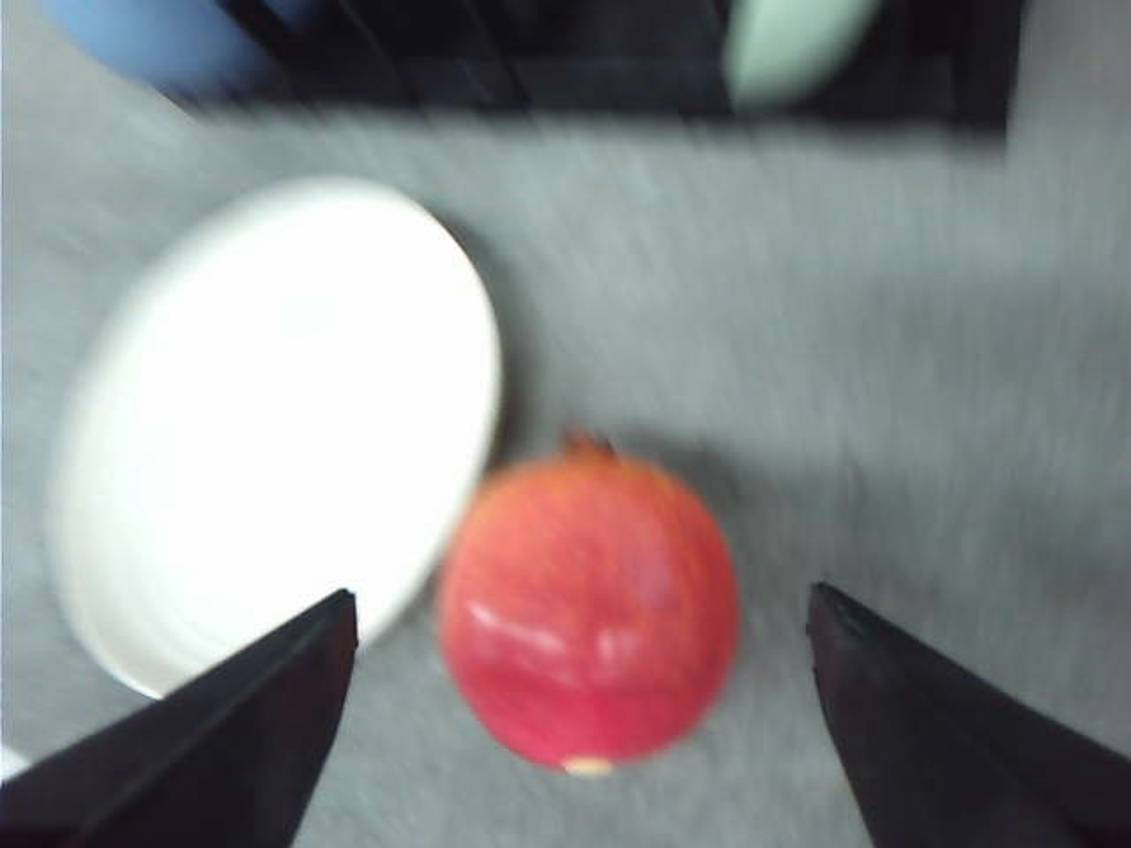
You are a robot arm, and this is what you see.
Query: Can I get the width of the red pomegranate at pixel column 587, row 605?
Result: 7.4 centimetres
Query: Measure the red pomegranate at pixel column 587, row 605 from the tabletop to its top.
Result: 7.0 centimetres
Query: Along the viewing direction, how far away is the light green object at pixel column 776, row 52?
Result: 19.9 centimetres
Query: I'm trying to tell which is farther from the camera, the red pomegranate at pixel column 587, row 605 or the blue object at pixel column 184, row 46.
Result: The blue object
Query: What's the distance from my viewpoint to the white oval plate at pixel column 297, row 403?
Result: 32.3 centimetres
